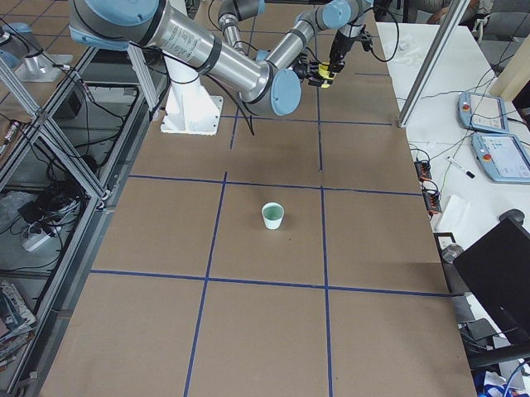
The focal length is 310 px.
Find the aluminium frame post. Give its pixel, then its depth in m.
(455, 13), 1.014 m
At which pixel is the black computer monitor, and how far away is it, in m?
(495, 270), 0.832 m
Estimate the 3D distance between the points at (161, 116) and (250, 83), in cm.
84.8
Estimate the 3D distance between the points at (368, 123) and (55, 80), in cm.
168.4
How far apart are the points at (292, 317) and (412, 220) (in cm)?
58.6
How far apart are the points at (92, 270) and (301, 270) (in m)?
0.707
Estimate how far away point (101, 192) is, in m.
2.136
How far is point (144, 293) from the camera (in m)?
0.998
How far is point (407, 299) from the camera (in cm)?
98.2
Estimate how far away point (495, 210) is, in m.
1.303
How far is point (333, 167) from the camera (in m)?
1.303
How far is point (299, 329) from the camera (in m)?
0.934
